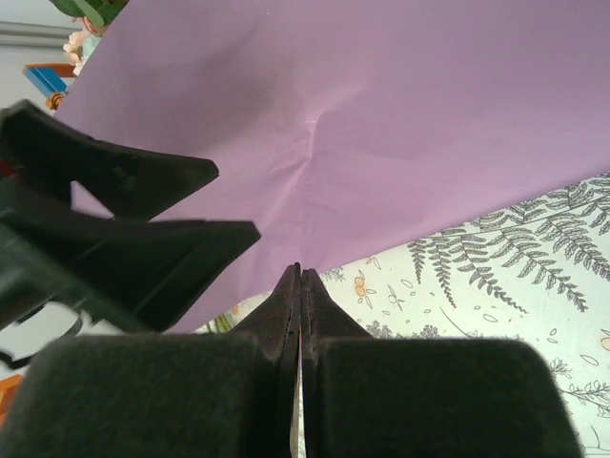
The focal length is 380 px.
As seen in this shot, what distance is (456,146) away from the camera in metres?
0.218

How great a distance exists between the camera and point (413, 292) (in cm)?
26.8

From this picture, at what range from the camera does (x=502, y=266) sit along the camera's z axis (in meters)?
0.216

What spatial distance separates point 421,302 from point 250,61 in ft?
0.728

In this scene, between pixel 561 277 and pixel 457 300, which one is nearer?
pixel 561 277

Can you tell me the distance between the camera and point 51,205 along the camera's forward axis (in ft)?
0.506

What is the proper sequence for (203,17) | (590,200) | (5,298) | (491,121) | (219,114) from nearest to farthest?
(5,298), (590,200), (491,121), (203,17), (219,114)

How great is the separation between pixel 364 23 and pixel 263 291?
11.30 inches

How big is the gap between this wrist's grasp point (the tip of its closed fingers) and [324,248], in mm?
180

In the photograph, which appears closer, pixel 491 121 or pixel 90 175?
pixel 491 121

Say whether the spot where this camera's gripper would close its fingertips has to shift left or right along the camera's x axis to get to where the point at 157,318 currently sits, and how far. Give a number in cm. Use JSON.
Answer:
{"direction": "left", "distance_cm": 7.7}

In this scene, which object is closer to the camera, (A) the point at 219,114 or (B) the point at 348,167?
(B) the point at 348,167

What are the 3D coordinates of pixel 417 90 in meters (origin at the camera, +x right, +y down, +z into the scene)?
(0.067, -0.083, 0.226)

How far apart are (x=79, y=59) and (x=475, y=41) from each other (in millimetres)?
551

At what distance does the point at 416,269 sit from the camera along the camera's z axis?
26.1cm

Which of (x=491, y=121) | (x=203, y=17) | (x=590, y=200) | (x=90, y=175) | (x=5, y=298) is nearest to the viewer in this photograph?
(x=5, y=298)

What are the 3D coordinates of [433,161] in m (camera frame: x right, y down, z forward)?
(0.078, -0.041, 0.231)

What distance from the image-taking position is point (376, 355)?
0.033 m

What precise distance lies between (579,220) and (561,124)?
4.8 centimetres

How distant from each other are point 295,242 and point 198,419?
32.6 centimetres

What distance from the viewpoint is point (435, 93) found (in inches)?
8.61

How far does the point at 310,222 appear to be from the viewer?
334 millimetres

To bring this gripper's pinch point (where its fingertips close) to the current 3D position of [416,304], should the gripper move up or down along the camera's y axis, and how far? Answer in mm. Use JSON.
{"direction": "down", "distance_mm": 37}

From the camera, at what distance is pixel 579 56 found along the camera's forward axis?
0.546 ft

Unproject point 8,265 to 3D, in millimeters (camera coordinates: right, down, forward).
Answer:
(-121, 16, 151)

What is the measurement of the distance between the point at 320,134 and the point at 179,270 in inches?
6.19

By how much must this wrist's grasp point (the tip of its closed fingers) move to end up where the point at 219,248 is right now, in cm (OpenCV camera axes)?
(-4.6, -0.8, 5.5)
